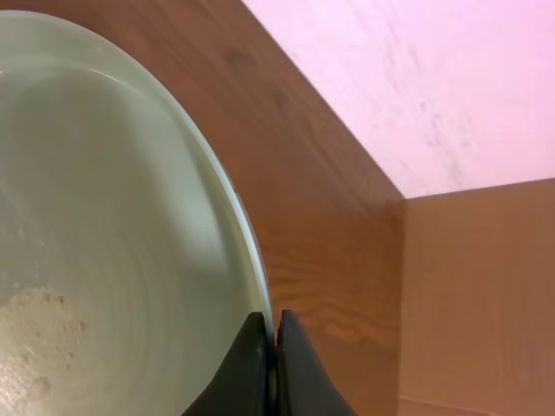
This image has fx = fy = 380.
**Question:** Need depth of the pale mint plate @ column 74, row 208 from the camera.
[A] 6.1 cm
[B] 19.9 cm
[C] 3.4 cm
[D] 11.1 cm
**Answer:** D

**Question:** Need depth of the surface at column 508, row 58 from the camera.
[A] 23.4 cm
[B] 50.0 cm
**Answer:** B

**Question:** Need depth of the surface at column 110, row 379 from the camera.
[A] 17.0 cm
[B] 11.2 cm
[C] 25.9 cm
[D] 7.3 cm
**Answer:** B

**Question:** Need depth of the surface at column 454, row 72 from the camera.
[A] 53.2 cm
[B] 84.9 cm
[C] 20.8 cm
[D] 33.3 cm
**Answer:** A

